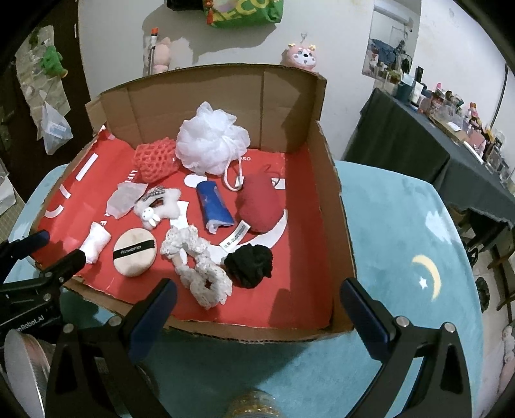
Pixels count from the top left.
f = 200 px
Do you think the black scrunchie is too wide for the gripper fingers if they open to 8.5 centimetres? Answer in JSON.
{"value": false}
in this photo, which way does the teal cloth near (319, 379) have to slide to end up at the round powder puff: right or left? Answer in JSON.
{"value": "left"}
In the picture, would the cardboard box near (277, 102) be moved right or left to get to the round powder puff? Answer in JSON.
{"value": "left"}
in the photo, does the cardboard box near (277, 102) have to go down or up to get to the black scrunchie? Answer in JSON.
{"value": "down"}
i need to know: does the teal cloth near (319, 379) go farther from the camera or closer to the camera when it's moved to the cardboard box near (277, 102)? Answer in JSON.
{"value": "farther"}
